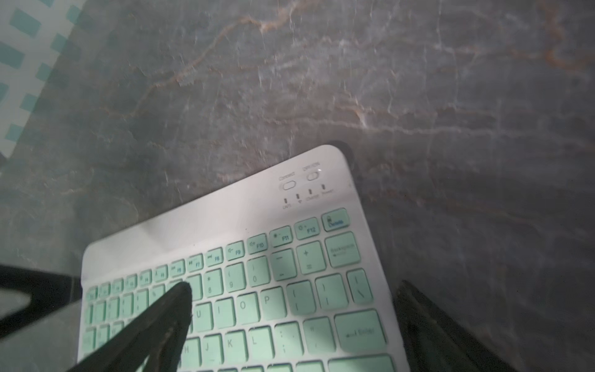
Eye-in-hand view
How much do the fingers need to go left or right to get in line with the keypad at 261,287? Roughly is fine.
Left 2 centimeters.
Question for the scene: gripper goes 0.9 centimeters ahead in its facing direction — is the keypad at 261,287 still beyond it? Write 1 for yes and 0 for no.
1
